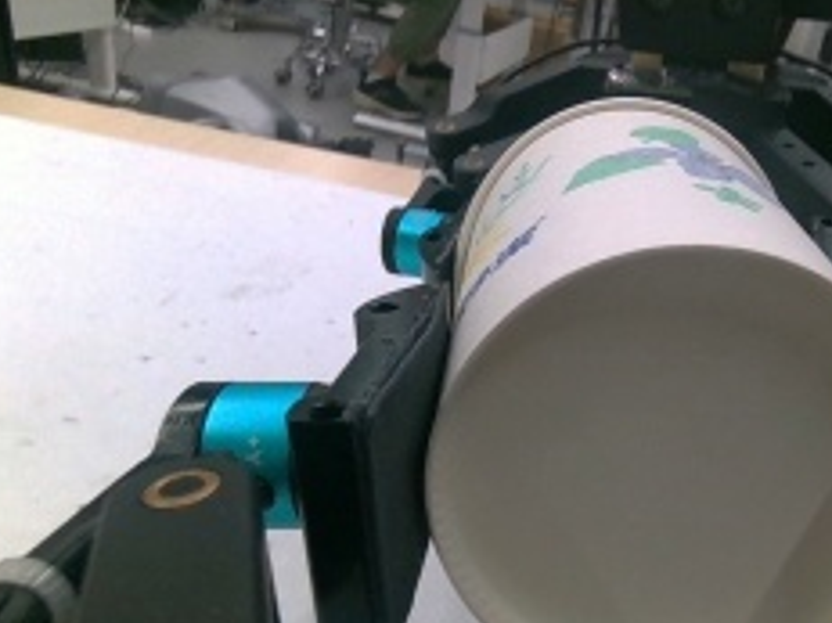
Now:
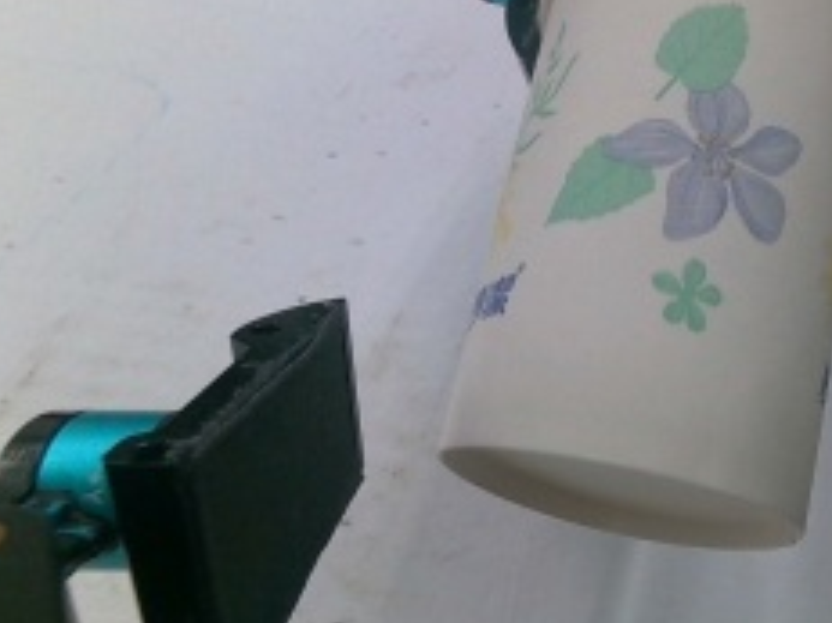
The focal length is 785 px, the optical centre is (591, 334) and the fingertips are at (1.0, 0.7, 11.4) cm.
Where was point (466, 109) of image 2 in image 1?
[299, 322]
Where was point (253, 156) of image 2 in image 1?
[53, 355]
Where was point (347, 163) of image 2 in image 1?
[161, 368]
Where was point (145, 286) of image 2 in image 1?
out of view
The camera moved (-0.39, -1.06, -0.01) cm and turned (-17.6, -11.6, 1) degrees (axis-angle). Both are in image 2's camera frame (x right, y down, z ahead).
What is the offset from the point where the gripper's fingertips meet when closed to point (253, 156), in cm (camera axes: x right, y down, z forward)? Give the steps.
Same point in image 1: (53, 355)
Lens distortion: small, but the parallax is too slight for a reliable depth
Depth by eye ~ 30.9 cm
Right of the camera = (x - centre x) * depth / focal length = (253 - 591) * 30.9 / 785 = -13.3 cm
Down from the camera = (y - centre y) * depth / focal length = (156 - 334) * 30.9 / 785 = -7.0 cm
Offset = (right, down, depth) - fingertips = (-13.3, -7.0, 30.9) - (1.0, 0.7, 11.4) = (-14.3, -7.7, 19.5) cm
Between the fingers? no
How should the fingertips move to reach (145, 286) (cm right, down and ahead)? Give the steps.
Same point in image 1: out of view, so can't triangulate
Depth by eye ~ 25.6 cm
Right of the camera ~ -14.7 cm
Down from the camera ~ -1.6 cm
Offset = (right, down, depth) - fingertips = (-14.7, -1.6, 25.6) - (1.0, 0.7, 11.4) = (-15.7, -2.3, 14.2) cm
Between the fingers? no
